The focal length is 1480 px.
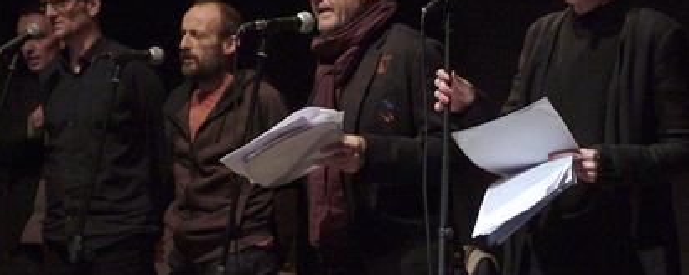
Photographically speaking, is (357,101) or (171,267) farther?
(171,267)

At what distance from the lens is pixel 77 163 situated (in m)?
4.84

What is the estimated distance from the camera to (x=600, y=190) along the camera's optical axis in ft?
9.36

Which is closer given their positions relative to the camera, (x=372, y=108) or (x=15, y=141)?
(x=372, y=108)

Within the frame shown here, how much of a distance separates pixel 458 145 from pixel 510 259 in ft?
0.84

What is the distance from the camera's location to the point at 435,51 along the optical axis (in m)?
3.64

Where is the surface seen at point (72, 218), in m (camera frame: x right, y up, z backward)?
(-0.84, -0.25, -4.76)

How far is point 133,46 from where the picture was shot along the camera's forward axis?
6.01 meters

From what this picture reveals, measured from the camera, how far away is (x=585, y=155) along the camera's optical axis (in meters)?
2.75

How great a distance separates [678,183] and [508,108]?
2.52 m

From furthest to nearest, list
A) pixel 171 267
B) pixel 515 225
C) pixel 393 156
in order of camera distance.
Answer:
1. pixel 171 267
2. pixel 393 156
3. pixel 515 225

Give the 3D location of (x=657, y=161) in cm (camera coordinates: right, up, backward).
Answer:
(60, -5, -279)

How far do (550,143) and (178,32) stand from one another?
3.40m

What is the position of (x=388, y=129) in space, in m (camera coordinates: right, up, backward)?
(0.10, 0.02, -3.53)

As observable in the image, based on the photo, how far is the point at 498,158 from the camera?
2.95 m

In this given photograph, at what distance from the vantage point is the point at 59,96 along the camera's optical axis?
501cm

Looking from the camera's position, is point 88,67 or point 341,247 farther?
point 88,67

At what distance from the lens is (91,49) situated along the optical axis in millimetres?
5034

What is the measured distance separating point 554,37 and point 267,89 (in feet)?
6.67

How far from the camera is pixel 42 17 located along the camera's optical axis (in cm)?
544

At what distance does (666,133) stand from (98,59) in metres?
2.53

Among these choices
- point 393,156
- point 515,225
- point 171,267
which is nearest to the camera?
point 515,225

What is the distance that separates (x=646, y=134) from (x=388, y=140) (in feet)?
2.20
